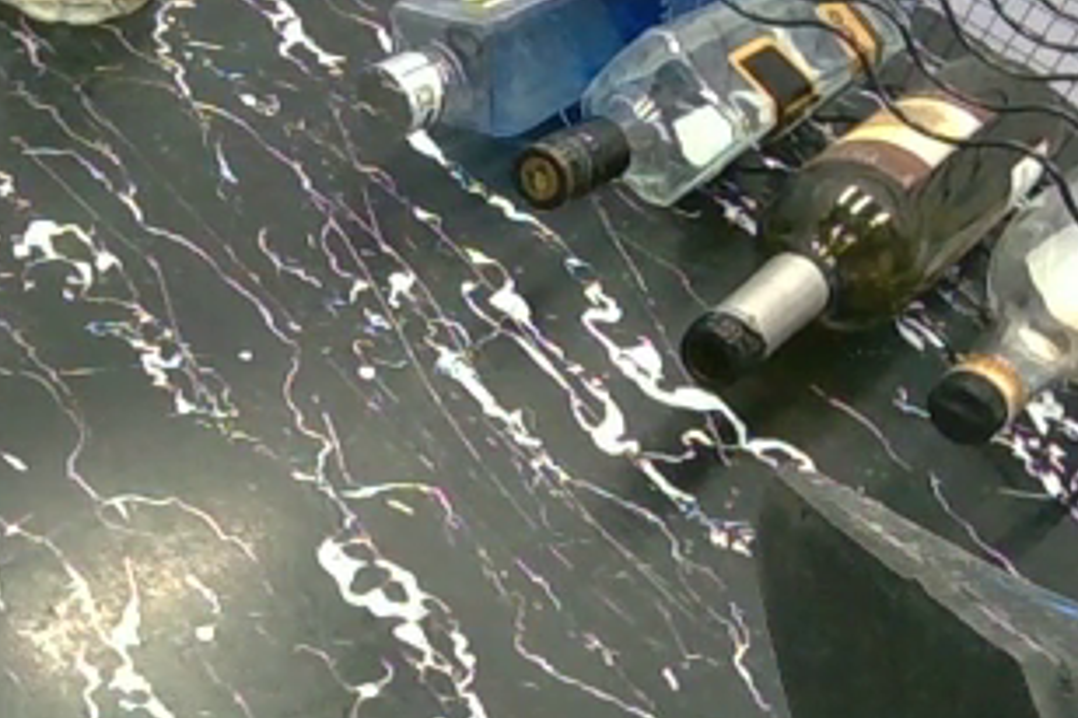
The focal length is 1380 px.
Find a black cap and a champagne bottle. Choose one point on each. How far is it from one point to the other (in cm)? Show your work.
Black cap: pixel (589, 152), depth ≈ 56.4 cm
Champagne bottle: pixel (876, 215), depth ≈ 56.4 cm
Gap across the image ≈ 12.2 cm
Depth gap = 56.4 - 56.4 = 0.0 cm
Straight-line distance = √(gap across the image² + depth gap²) = √(12.2² + 0.0²) = 12.2 cm
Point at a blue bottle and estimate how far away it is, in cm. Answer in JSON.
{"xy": [505, 47], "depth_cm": 60.3}
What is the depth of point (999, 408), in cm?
51.3
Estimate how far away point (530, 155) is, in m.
0.562
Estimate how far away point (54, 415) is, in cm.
50.9
